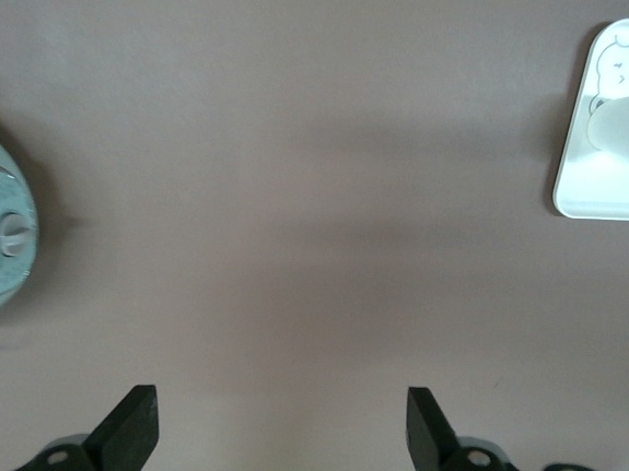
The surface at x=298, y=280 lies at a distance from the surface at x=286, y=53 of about 25.6 cm.
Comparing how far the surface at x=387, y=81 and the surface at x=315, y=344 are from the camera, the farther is the surface at x=315, y=344.
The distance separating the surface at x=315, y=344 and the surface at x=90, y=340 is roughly 28.0 cm.
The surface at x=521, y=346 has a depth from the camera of 59.0 cm.
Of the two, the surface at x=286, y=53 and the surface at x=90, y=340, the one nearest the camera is the surface at x=286, y=53.
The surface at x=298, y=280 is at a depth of 51.9 cm.
